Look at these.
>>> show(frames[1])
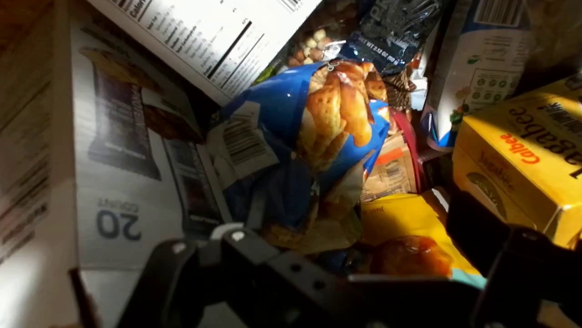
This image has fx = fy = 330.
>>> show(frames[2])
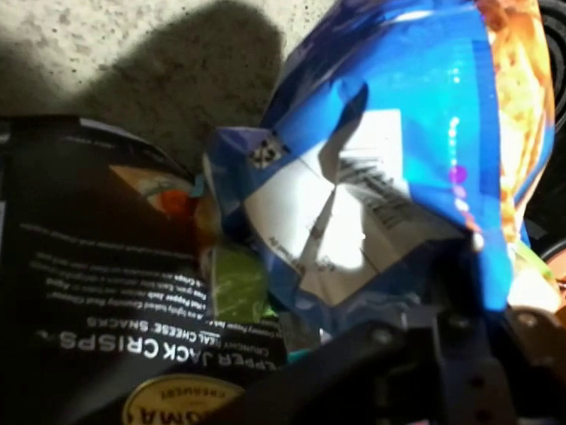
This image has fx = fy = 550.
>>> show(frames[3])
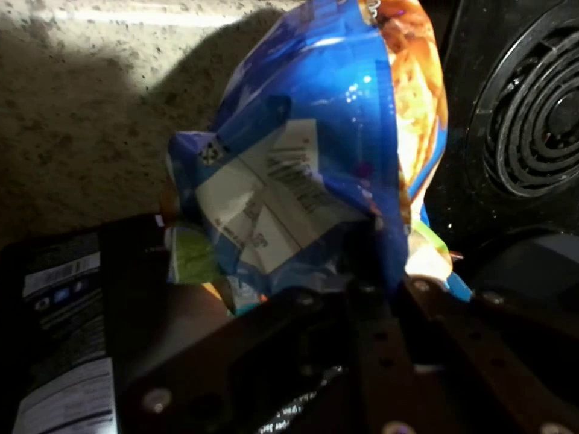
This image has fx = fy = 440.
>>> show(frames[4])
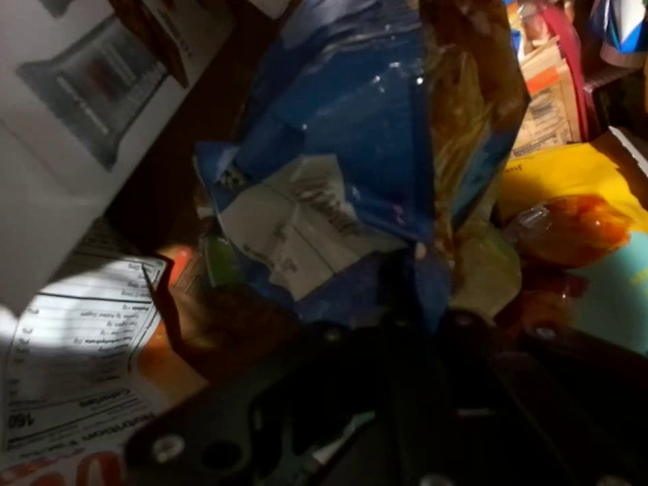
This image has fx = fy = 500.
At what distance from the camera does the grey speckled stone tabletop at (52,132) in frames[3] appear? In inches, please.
10.5
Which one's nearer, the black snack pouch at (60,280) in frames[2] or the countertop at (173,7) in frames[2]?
black snack pouch
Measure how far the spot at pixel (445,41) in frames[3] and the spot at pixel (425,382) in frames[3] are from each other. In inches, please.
11.2
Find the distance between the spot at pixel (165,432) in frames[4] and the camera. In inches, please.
3.5
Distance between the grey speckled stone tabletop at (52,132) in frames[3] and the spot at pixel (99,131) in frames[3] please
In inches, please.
1.0
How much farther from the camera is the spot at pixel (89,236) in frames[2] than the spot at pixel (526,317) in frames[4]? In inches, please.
2.5
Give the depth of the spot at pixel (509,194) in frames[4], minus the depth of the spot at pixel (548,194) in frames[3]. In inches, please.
-6.3
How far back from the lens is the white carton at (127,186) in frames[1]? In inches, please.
5.8
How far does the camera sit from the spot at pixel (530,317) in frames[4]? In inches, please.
9.1
